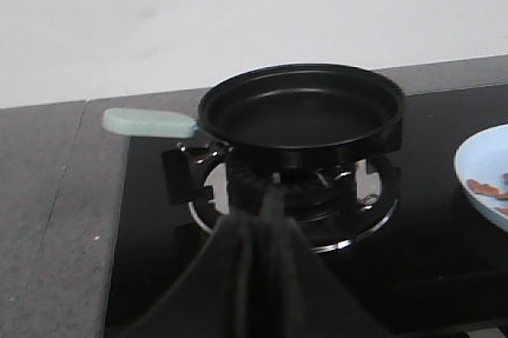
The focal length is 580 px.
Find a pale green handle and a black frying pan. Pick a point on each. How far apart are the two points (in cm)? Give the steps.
Pale green handle: at (121, 121), depth ≈ 38.0 cm
Black frying pan: at (302, 116), depth ≈ 51.3 cm
Gap across the image ≈ 12.8 cm
Depth gap = 51.3 − 38.0 = 13.3 cm
Total distance = √(gap across the image² + depth gap²) = √(12.8² + 13.3²) = 18.5 cm
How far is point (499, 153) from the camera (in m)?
0.520
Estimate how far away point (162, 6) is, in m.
0.683
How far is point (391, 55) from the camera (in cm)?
75.9
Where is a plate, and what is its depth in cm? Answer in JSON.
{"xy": [495, 151], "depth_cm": 52.1}
